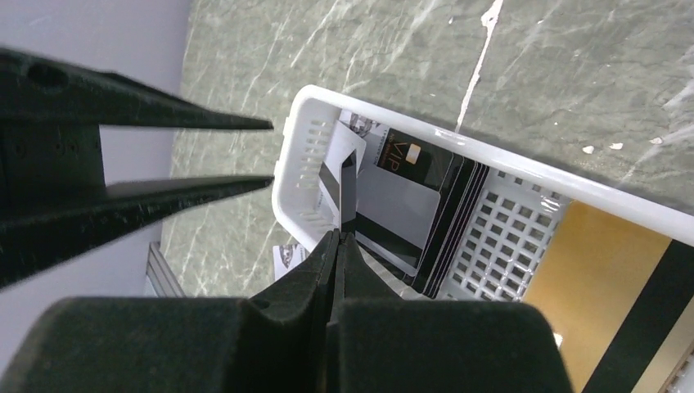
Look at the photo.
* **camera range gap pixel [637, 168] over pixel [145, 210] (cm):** 2.3
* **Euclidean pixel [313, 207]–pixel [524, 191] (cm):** 16.2
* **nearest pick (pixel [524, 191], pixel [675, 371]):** pixel [675, 371]
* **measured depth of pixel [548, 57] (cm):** 17.5
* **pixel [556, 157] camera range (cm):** 17.3
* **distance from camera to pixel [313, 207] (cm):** 29.0
